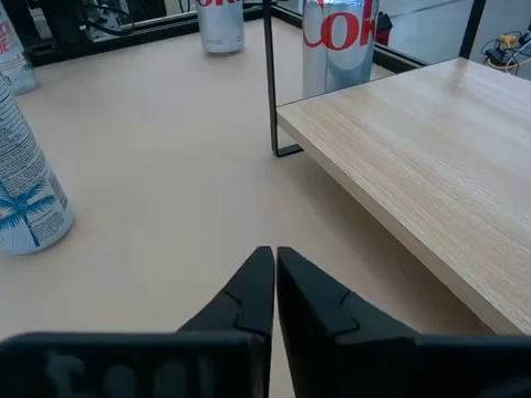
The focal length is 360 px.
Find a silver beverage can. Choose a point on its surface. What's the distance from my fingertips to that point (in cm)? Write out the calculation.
Where the fingertips would meet: at (277, 261), depth ≈ 10.9 cm
Silver beverage can: at (222, 33), depth ≈ 52.2 cm
Forward = object depth − fingertip depth = 52.2 − 10.9 = 41.3 cm
Right of the fingertips ≈ -4.0 cm
Down from the fingertips ≈ -26.2 cm
Straight-line distance = √(forward² + right² + down²) = √(41.3² + (-4.0)² + (-26.2)²) = 49.1 cm
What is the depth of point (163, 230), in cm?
26.9
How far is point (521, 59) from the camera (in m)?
2.242
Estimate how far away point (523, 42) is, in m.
2.313
